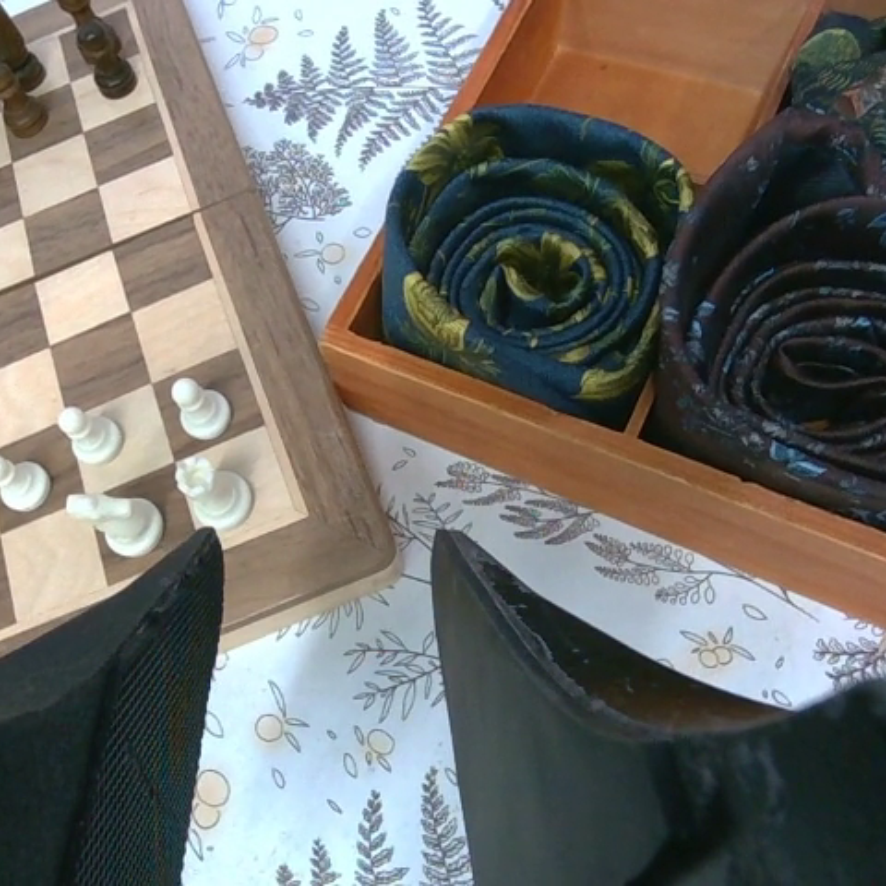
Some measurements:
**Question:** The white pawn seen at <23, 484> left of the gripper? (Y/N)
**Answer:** Y

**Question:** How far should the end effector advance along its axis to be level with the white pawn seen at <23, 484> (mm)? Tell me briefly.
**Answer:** Looks like 70 millimeters.

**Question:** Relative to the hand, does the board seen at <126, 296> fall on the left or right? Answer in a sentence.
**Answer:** I'm going with left.

